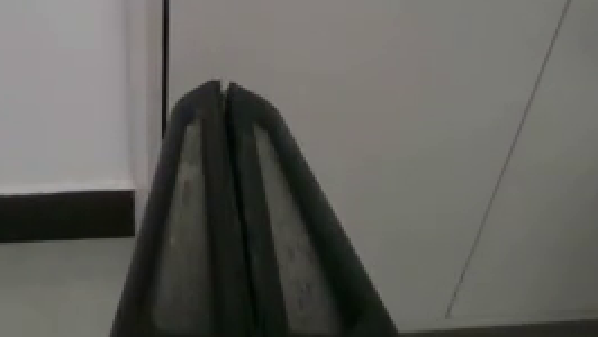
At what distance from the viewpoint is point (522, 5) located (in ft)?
1.511

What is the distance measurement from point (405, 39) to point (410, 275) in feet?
0.724

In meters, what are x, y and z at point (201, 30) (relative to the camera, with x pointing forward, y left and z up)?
(0.410, 0.056, 0.078)

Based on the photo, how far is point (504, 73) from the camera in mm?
490

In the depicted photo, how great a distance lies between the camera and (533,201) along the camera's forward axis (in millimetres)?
572

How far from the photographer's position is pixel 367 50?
45.3 cm

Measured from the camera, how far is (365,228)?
552 millimetres

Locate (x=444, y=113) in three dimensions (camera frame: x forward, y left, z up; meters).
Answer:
(0.500, -0.091, 0.037)

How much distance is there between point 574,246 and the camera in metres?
0.615

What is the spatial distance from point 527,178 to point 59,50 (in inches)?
16.55

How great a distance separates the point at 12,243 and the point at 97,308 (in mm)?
127

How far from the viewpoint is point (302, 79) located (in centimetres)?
45.2

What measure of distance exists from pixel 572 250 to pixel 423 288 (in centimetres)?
11.6

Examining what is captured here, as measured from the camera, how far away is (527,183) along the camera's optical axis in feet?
1.830

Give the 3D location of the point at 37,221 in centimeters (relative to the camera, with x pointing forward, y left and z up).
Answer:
(77.2, 28.7, -5.8)

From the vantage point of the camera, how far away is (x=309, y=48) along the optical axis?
17.30 inches
